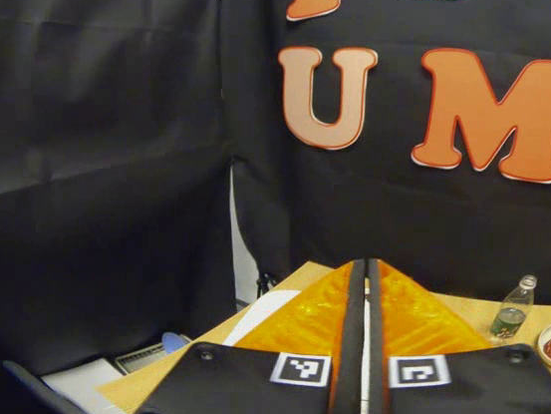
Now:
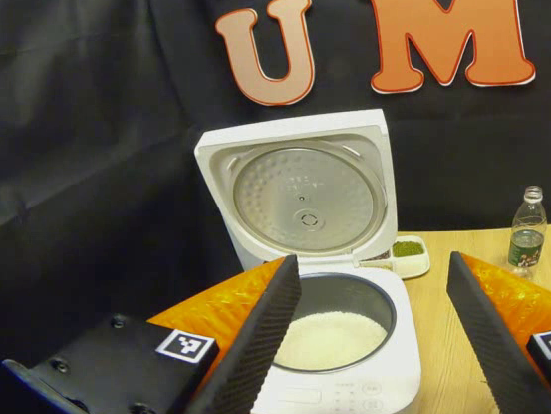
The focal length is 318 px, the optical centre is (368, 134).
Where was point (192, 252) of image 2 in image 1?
[192, 264]
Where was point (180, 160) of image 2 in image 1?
[210, 170]
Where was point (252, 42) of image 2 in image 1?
[310, 82]
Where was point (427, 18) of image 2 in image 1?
[479, 106]
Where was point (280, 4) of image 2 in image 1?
[346, 55]
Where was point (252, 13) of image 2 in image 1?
[317, 54]
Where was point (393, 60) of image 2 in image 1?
[437, 136]
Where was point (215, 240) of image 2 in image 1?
[216, 258]
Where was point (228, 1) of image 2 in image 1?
[297, 35]
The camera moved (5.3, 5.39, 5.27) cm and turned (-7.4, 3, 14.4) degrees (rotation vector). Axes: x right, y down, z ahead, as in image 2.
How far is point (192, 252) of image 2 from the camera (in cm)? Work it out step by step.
Same point in image 1: (192, 264)
Lens distortion: too large to triangulate
Depth by eye ≈ 86.5 cm
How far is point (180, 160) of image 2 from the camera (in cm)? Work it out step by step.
Same point in image 1: (210, 170)
Lens distortion: too large to triangulate
Depth by eye ≈ 87.7 cm
